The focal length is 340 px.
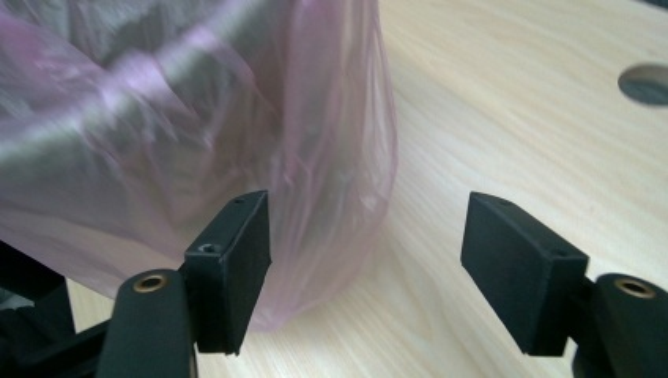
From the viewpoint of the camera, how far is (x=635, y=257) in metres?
0.227

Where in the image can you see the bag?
[197,117]

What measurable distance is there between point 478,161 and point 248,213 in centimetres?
24.8

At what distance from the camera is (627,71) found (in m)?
0.296

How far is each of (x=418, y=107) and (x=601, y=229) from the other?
0.576 feet

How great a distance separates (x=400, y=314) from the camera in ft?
0.806

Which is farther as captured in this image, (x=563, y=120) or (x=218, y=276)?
(x=563, y=120)

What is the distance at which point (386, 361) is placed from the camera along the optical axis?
23.3 centimetres

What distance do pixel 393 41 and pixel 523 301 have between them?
14.27 inches

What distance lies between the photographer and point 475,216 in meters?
0.097

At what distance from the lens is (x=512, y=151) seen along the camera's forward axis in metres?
0.284

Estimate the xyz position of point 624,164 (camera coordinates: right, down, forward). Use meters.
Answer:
(0.221, -0.018, 0.258)

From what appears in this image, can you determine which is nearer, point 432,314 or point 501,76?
point 432,314

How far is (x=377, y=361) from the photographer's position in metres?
0.234

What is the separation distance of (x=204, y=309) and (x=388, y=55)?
1.174ft

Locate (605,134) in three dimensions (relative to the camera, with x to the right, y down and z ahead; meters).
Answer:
(0.218, -0.043, 0.272)

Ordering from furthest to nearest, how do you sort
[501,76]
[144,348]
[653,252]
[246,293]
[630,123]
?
[501,76] → [630,123] → [653,252] → [246,293] → [144,348]

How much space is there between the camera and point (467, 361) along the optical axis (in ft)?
0.729
